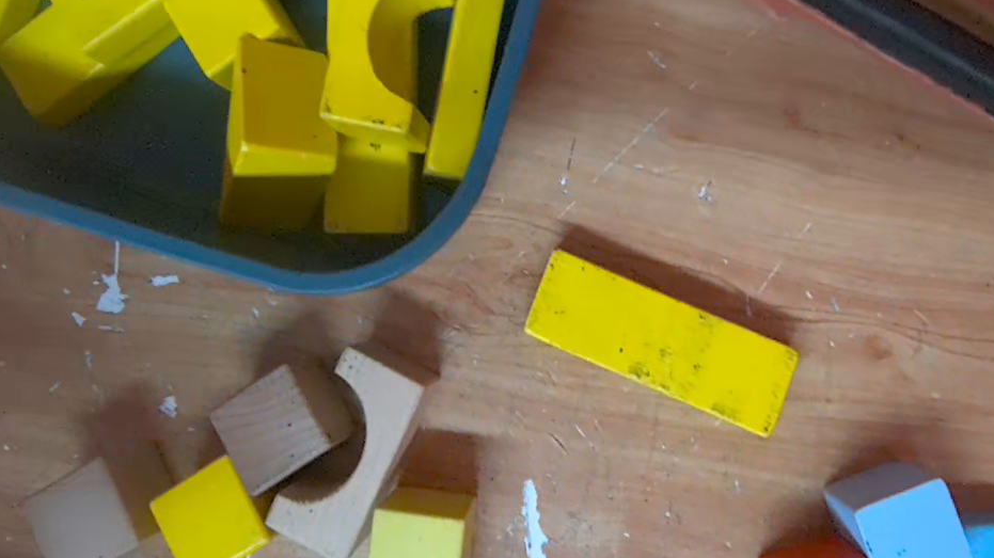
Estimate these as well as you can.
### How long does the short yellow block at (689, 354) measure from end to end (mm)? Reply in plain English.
Tip to tip, the short yellow block at (689, 354) measures about 90 millimetres.

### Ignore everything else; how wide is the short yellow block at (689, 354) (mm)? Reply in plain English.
The short yellow block at (689, 354) measures 29 millimetres across.

